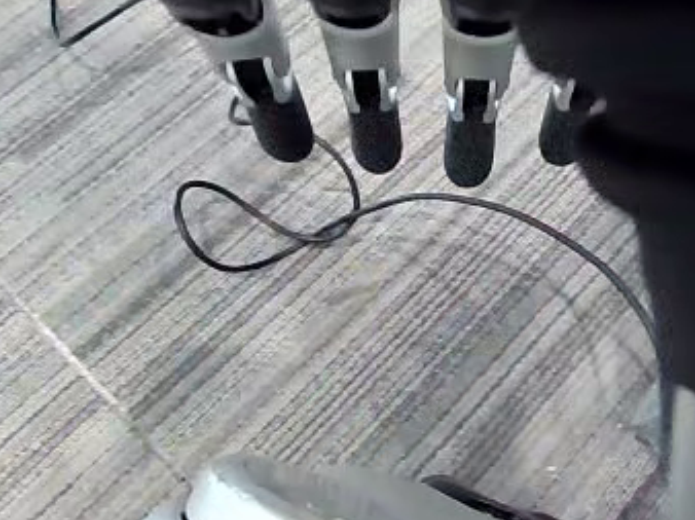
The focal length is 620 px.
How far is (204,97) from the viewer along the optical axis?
60.9cm

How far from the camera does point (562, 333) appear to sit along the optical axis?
495mm

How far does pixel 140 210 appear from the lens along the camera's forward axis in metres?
0.579

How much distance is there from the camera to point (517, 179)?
21.44 inches

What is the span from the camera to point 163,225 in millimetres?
572

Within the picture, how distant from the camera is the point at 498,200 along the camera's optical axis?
0.541 metres

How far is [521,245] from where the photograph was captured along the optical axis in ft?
1.719

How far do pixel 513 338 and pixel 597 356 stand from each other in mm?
72

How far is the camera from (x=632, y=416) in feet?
1.530

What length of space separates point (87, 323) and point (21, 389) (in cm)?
6.7

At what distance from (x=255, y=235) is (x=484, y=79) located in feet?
1.335

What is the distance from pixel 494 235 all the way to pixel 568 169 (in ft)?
0.310

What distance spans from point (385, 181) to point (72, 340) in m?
0.285

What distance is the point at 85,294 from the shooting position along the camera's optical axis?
0.560 m

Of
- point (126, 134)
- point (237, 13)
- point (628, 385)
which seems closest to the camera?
point (237, 13)

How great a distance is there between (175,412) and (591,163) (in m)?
0.503

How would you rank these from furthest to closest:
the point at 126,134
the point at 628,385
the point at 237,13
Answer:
the point at 126,134 → the point at 628,385 → the point at 237,13

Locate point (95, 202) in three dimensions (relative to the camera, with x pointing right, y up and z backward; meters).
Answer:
(-0.212, 0.048, -0.587)

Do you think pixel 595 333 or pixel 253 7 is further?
pixel 595 333

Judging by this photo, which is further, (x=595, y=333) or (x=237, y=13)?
(x=595, y=333)

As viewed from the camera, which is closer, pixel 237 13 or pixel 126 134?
pixel 237 13

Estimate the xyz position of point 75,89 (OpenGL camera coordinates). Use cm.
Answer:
(-24.3, 15.5, -62.8)

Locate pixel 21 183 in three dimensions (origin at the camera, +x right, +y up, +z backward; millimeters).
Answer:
(-276, 64, -602)
